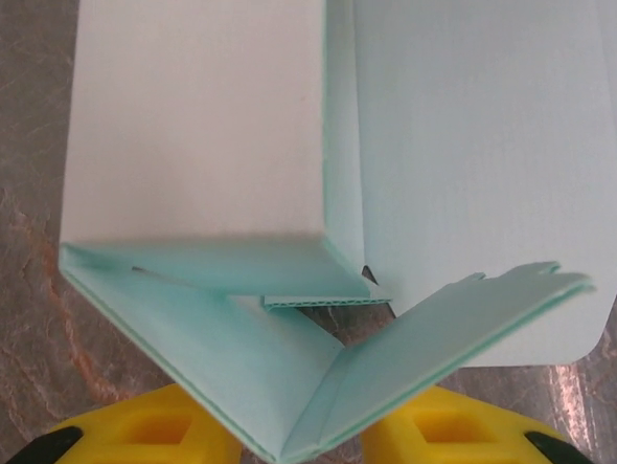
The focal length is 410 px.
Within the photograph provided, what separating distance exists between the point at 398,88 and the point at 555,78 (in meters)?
0.069

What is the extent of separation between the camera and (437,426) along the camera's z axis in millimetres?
72

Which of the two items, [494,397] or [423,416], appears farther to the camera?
[494,397]

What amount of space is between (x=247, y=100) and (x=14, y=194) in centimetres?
14.5

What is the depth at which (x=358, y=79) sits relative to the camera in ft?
0.577

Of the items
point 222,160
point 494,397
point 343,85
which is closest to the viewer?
point 222,160

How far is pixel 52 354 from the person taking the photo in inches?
5.80

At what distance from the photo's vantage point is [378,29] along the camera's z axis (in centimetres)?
18.1

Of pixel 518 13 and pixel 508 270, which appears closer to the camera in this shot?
pixel 508 270

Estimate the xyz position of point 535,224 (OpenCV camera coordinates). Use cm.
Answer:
(9.1, -0.3, 16.6)

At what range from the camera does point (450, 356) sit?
64mm

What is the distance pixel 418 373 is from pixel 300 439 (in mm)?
22

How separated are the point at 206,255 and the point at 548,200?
15.3 centimetres

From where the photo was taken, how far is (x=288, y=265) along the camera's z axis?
7.5 cm

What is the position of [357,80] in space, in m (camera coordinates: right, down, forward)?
(0.021, -0.065, 0.176)

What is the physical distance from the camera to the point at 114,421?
0.065m

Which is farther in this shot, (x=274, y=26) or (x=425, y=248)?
(x=425, y=248)

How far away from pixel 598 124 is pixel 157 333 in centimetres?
19.4

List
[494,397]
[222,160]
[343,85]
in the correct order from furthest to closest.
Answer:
[343,85] > [494,397] > [222,160]

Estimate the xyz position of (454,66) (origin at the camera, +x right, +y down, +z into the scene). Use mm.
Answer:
(63, -71, 179)

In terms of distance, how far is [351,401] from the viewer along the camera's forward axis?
0.236ft

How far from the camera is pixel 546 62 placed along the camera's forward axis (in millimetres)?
181

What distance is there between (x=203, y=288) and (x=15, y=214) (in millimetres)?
111
